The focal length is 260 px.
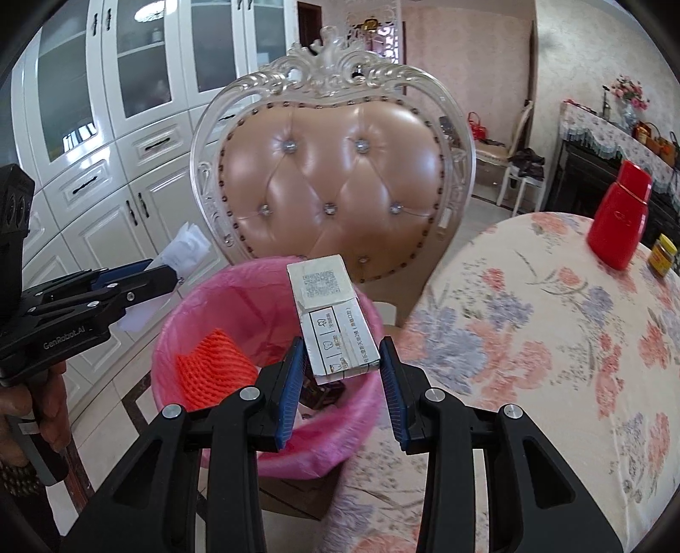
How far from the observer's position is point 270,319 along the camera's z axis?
37.3 cm

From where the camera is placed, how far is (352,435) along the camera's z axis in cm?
17.3

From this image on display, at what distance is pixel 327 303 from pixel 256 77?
47.7 centimetres

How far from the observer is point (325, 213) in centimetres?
46.0

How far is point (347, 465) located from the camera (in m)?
0.181

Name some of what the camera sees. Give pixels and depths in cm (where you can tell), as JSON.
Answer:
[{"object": "wrapper", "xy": [187, 251], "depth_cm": 15.5}, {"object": "red flask", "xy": [621, 221]}, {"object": "small printed carton box", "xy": [332, 315], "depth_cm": 12.5}, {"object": "yellow-lidded jar", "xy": [663, 253]}]

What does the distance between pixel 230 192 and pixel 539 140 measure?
2591 millimetres

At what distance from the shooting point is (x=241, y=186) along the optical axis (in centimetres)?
44.3

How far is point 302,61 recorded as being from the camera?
0.350 meters

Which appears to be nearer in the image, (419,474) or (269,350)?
(419,474)

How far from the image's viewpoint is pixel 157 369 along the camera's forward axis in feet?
0.673

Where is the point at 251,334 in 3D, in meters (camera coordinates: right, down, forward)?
(-0.137, 0.081, 0.375)

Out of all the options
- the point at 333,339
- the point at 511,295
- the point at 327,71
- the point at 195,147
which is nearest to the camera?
the point at 333,339

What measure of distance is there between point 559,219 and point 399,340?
1.844 feet

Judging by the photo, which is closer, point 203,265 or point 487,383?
point 487,383

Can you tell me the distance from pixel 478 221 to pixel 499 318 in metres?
2.049

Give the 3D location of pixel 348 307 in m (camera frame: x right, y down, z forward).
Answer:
(0.003, 0.013, 0.127)

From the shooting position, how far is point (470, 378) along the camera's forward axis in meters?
0.230
